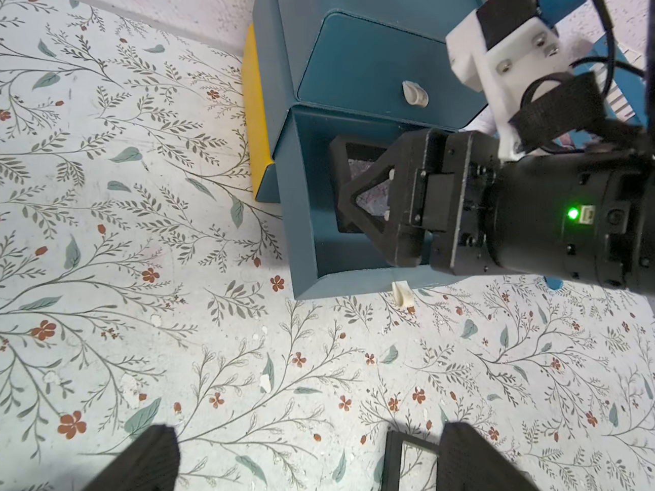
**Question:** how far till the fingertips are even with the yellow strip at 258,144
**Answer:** The yellow strip at 258,144 lies ahead of the gripper tips, along the gripper axis, by 0.325 meters.

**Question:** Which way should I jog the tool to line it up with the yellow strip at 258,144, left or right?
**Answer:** To bring the tool in line with the yellow strip at 258,144, nudge it left.

